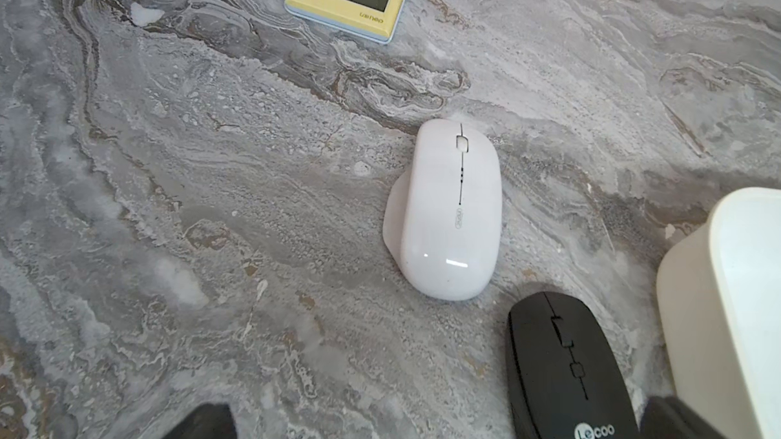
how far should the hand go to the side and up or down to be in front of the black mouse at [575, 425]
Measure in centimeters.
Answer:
6.4 right, then 10.3 down
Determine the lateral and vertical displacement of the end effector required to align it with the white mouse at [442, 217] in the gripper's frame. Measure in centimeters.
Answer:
0.3 right, then 4.1 down
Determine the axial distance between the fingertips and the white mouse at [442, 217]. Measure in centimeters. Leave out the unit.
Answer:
13.8
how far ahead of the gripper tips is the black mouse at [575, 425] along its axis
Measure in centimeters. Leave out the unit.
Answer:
6.8
